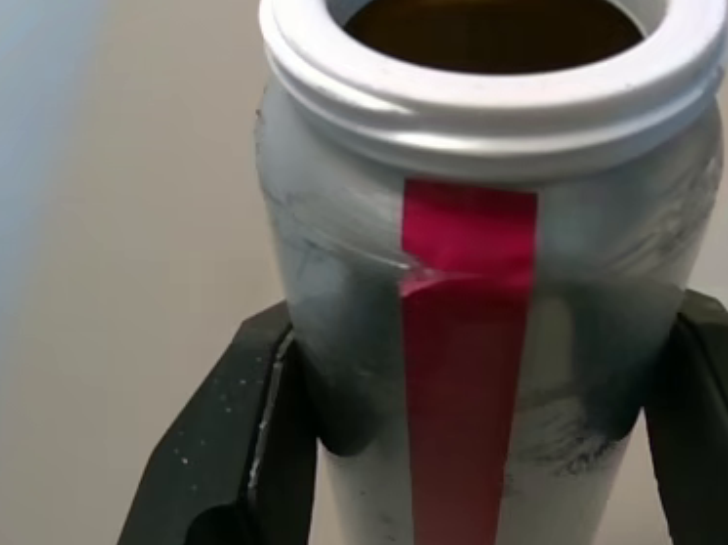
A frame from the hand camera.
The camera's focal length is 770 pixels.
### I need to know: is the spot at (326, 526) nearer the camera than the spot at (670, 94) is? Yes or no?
No

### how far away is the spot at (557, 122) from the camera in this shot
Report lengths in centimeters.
6.7cm

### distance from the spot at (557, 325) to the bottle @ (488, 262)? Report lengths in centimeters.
1.2cm

